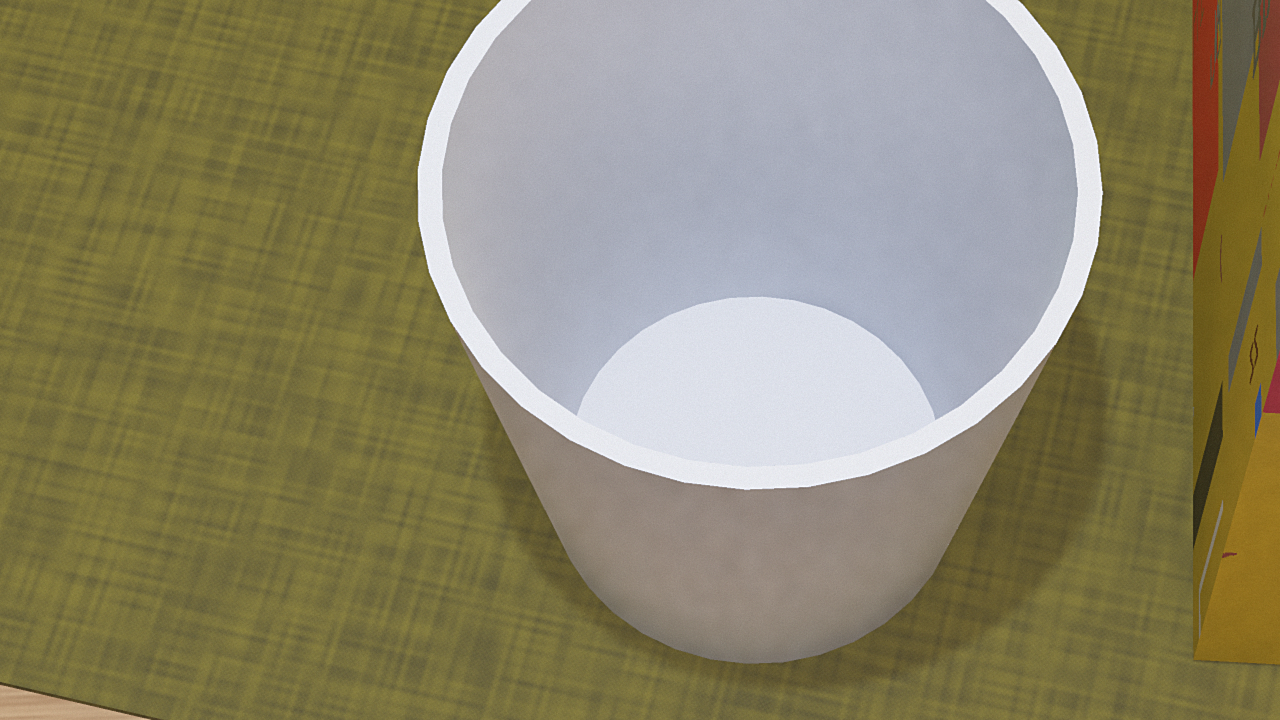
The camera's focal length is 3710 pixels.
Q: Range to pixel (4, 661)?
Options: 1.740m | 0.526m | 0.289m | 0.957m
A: 0.526m
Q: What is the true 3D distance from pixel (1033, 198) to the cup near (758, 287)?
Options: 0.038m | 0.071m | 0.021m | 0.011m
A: 0.071m
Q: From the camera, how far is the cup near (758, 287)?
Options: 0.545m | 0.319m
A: 0.545m
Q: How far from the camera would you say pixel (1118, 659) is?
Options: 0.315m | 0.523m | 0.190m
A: 0.523m
